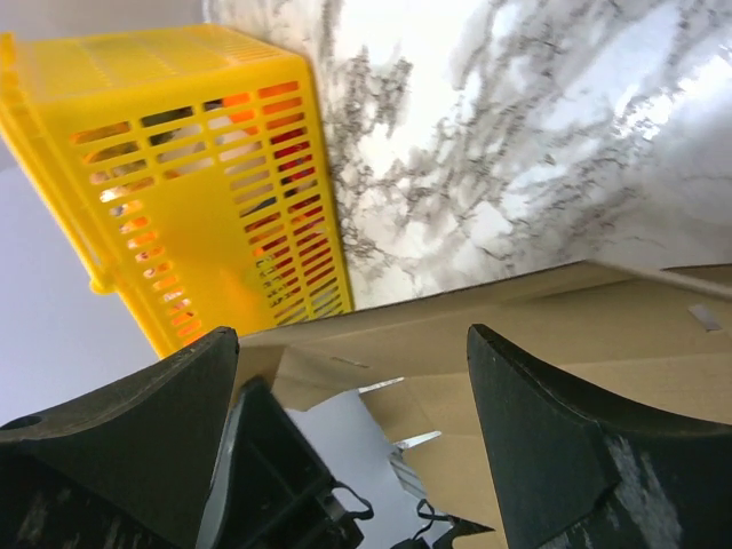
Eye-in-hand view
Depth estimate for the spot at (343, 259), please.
56.0 centimeters
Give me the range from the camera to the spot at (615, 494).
6.0 centimeters
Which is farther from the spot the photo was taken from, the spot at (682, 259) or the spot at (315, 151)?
The spot at (315, 151)
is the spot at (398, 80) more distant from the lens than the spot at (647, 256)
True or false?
True
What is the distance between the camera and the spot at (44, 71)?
35.9 centimeters
